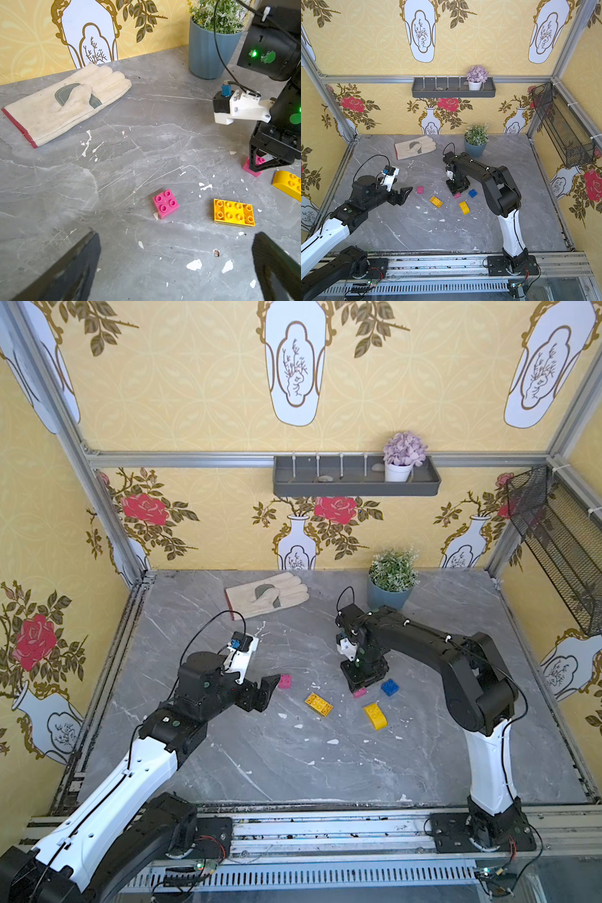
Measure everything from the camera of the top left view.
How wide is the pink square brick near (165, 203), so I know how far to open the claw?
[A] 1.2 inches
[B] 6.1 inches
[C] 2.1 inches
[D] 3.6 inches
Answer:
A
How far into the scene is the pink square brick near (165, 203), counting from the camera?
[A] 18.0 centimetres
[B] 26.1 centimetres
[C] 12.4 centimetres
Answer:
B
